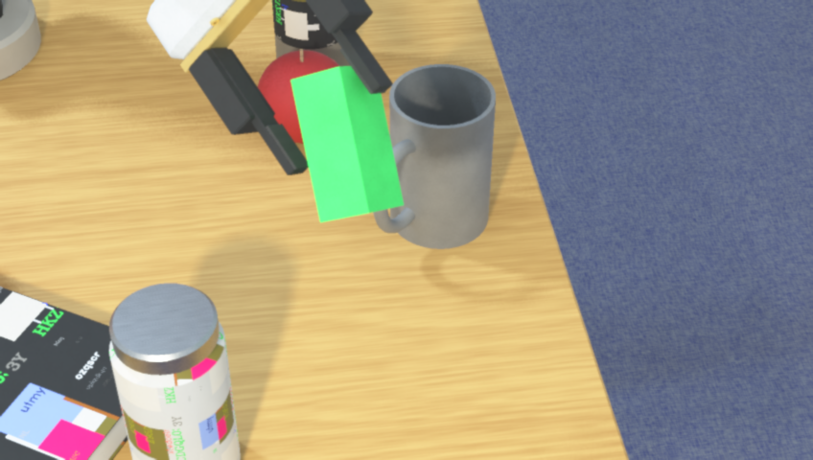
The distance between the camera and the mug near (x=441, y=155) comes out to 87.3 cm.
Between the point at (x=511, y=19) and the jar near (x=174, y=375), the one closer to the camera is the jar near (x=174, y=375).
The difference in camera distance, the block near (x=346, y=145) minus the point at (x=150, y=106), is -43.5 cm.
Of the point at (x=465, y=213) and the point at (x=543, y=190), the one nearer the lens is the point at (x=465, y=213).
